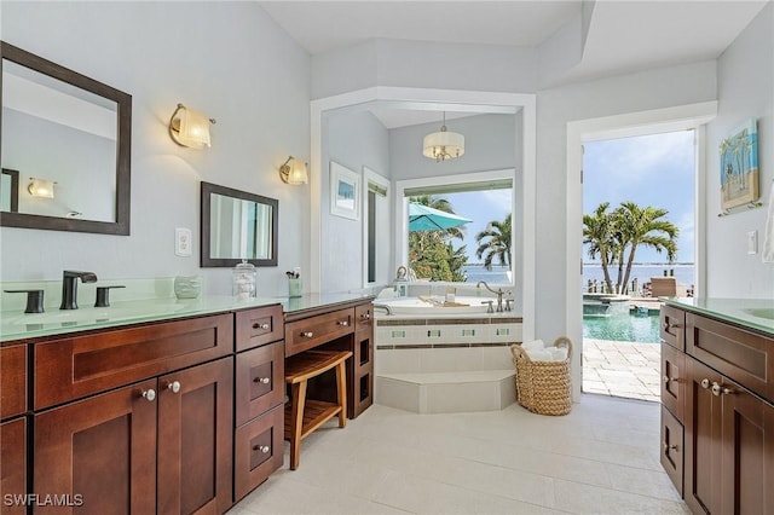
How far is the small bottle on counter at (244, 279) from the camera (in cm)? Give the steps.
Opposite edges: (244, 259), (244, 299)
True size ~ 24.4 cm
Size in the image = 299 - 259 = 40 px
Focal length ~ 400 px
Distance from the camera = focal length * true size / size in the image = 400 * 24.4 / 40 = 244.0 cm
